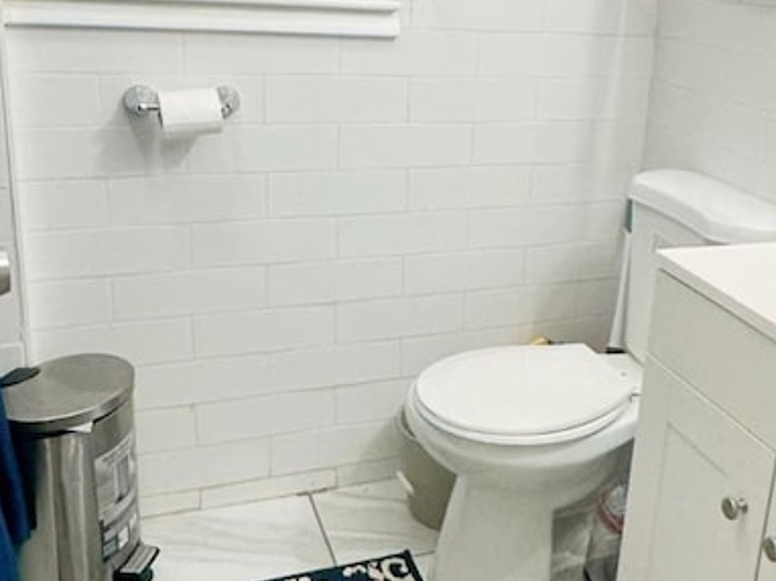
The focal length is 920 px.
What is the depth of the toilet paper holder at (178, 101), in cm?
178.2
